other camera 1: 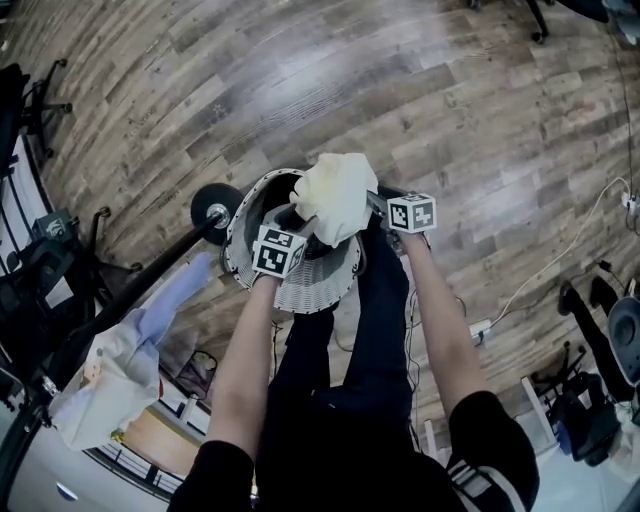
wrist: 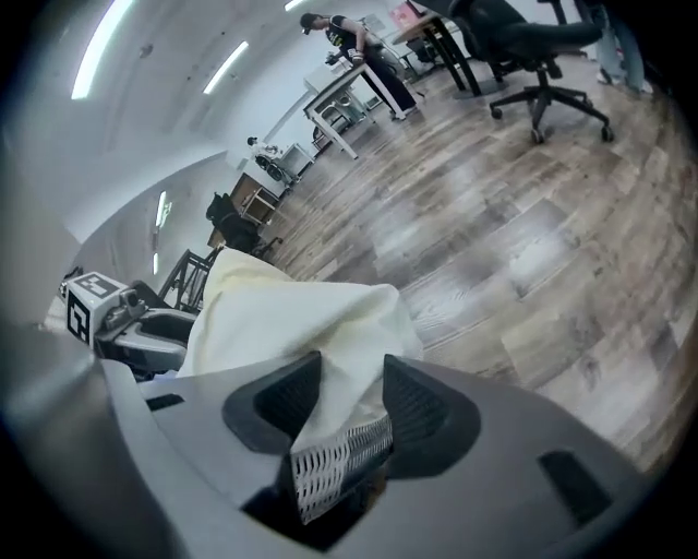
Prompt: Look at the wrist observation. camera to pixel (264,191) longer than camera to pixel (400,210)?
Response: Yes

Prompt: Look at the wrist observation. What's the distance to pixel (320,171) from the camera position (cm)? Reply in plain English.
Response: It's about 254.1 centimeters away.

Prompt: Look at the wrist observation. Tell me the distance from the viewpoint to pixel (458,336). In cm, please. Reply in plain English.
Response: 34.9 centimeters or so.

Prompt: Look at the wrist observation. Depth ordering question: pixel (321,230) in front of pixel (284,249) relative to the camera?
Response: Yes

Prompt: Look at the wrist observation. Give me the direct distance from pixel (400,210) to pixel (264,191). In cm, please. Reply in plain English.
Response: Looks like 513.7 centimeters.

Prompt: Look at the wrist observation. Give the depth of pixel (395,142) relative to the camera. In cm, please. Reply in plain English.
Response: That's 111.8 centimeters.

